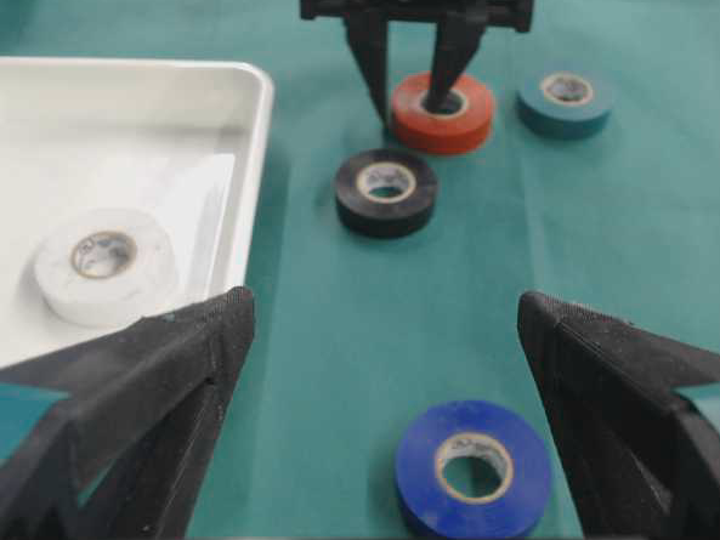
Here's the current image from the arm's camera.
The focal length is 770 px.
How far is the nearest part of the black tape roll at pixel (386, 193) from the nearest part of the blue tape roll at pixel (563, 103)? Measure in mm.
100
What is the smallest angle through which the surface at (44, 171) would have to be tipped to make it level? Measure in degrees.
1
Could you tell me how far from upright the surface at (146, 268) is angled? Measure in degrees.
84
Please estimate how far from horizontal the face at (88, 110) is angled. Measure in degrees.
69
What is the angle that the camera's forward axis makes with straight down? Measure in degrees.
41
